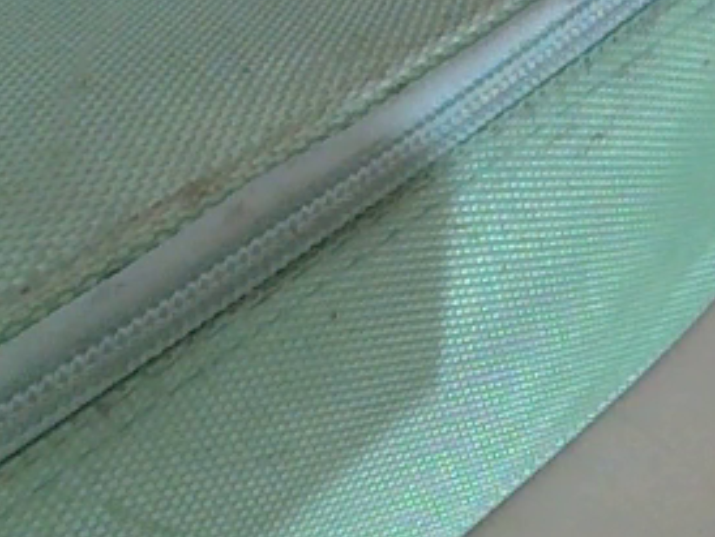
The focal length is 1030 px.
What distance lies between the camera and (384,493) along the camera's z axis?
0.154 meters

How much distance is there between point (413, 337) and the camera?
0.462ft

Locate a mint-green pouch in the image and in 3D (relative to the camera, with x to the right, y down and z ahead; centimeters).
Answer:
[131,131], at (-2.5, -1.6, 12.2)

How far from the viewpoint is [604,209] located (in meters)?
0.157

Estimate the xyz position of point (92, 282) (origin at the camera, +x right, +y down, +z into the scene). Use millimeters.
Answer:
(-26, 1, 107)

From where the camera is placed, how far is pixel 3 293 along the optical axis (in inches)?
4.21

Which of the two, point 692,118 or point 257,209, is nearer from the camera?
point 257,209

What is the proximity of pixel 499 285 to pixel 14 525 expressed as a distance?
0.071 metres

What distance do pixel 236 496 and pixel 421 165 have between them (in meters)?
0.049

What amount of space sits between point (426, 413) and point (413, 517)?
21 millimetres

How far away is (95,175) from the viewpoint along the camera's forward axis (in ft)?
0.385

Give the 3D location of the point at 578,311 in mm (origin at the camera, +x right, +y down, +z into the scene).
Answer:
(36, 7, 166)

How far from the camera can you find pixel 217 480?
0.130 meters

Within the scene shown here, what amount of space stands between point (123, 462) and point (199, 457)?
0.010 meters

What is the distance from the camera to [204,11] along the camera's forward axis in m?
0.139

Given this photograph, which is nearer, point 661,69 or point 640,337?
point 661,69

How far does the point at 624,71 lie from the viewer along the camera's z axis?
0.144 metres

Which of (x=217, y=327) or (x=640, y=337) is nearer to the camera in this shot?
(x=217, y=327)
